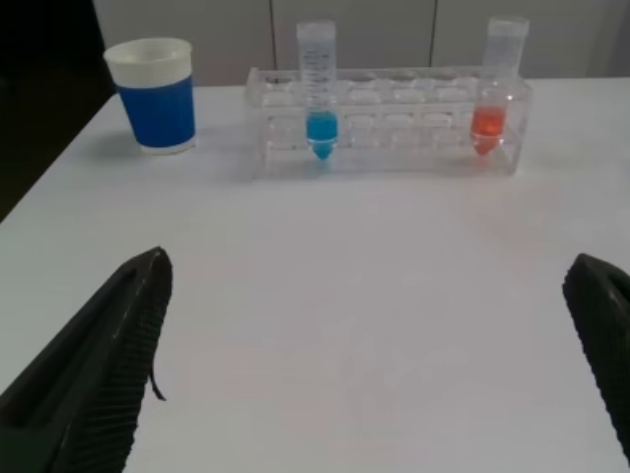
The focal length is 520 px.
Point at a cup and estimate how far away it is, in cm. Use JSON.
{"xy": [138, 61], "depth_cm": 44.1}
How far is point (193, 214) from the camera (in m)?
0.425
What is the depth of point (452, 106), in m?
0.436
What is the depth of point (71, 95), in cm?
275.6
